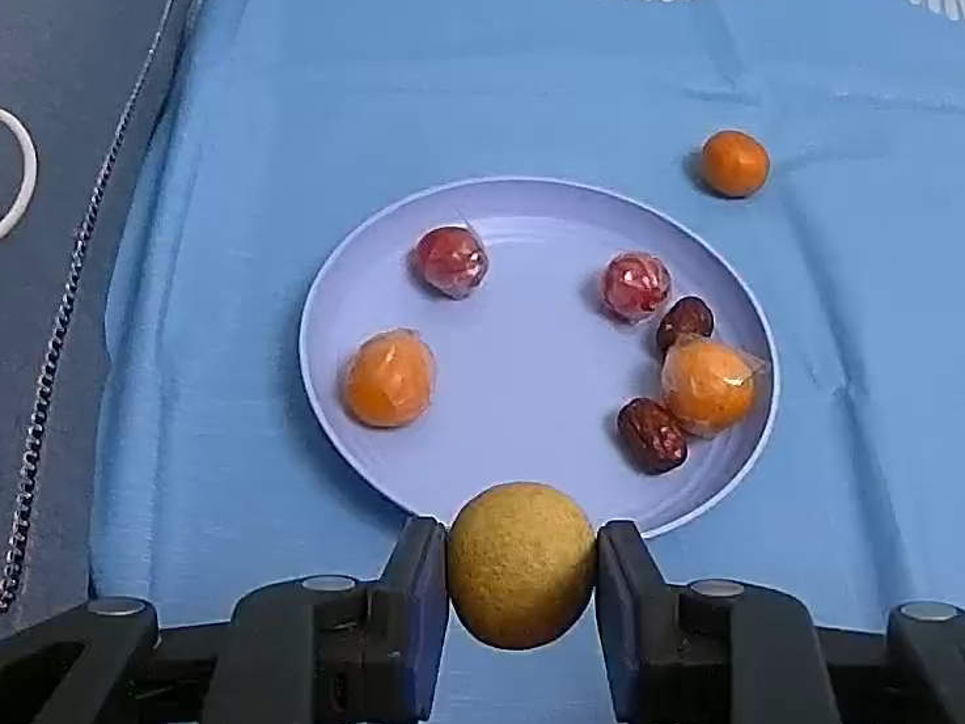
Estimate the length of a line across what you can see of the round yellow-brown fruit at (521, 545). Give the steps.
Actual span ≈ 2.4 cm
Edge pixels: (521, 483), (521, 648)
Span in the image = 648 - 483 = 165 px
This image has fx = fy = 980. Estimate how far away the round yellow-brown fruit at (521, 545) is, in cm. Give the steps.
Depth = focal length × actual span / span in the image = 980 × 2.4 / 165 = 14.3 cm
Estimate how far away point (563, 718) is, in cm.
32.3
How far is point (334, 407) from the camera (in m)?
0.385
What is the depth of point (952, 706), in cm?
7.6
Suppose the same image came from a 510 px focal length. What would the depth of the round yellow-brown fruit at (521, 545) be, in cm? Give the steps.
Depth = focal length × actual span / span in the image = 510 × 2.4 / 165 = 7.4 cm
